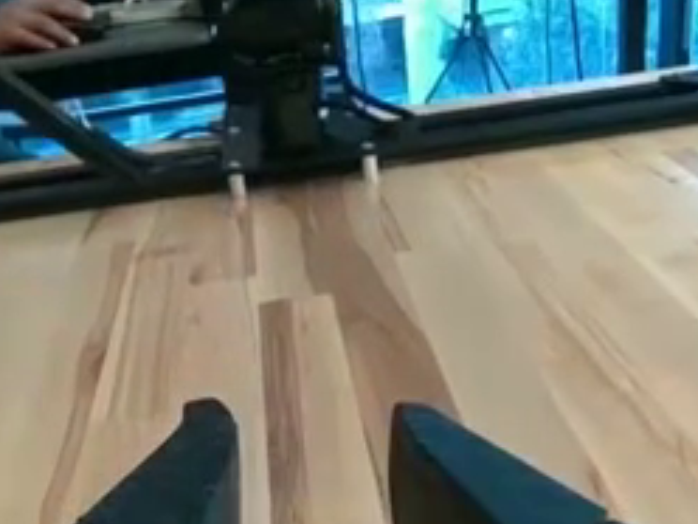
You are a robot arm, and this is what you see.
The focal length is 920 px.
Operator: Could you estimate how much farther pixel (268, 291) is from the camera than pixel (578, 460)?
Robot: 176 millimeters
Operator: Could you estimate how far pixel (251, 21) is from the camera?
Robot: 687 millimeters
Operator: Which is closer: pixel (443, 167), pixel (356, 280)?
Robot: pixel (356, 280)
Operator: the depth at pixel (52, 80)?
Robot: 1083 millimeters
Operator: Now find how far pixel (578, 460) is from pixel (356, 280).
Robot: 213 millimeters
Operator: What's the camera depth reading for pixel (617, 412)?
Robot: 411 millimeters
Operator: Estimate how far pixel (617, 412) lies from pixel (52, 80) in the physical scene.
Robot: 875 millimeters
